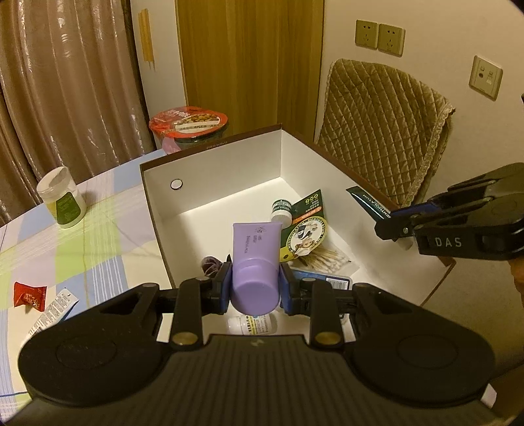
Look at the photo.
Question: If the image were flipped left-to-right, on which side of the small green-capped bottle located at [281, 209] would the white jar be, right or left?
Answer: right

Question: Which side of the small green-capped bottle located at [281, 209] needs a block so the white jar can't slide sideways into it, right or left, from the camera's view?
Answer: left

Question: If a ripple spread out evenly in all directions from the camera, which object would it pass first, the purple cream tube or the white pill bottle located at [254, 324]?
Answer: the purple cream tube

